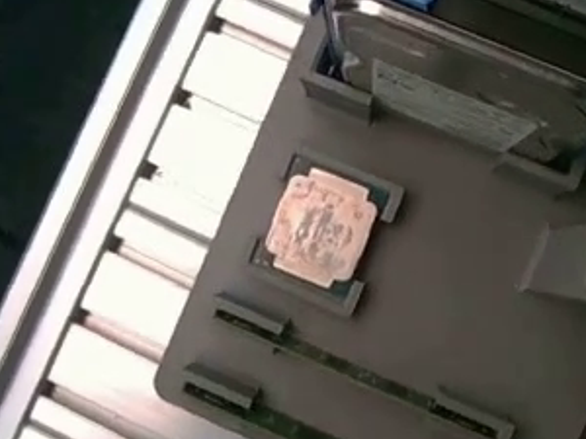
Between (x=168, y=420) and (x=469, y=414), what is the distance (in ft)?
0.48

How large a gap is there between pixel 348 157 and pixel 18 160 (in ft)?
3.29

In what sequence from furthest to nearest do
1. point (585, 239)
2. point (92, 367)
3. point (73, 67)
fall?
point (73, 67) → point (92, 367) → point (585, 239)

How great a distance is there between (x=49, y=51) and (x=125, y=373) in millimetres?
988

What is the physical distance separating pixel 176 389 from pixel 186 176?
104 mm

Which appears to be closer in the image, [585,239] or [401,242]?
[585,239]

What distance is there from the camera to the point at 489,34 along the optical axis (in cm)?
21.6

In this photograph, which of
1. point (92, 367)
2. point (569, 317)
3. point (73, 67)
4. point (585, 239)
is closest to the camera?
point (585, 239)

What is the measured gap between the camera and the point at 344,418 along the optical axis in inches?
14.13

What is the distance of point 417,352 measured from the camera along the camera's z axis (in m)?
0.36

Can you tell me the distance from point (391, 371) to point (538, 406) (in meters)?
0.07

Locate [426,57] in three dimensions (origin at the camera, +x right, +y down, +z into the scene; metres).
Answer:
(0.042, -0.050, 0.239)

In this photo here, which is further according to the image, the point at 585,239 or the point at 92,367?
the point at 92,367

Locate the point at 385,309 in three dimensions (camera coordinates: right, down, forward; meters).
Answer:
(0.044, 0.042, 0.359)

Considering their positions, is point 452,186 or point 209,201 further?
point 209,201

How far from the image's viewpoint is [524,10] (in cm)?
21.4

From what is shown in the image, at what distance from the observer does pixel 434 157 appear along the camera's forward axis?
36.1 centimetres

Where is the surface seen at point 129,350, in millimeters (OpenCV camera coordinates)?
(-80, 65, 381)

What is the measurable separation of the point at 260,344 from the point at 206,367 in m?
0.03

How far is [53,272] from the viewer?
390 mm

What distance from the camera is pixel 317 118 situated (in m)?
0.37

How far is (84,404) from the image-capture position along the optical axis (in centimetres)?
38.7

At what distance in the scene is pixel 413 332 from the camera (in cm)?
35.8
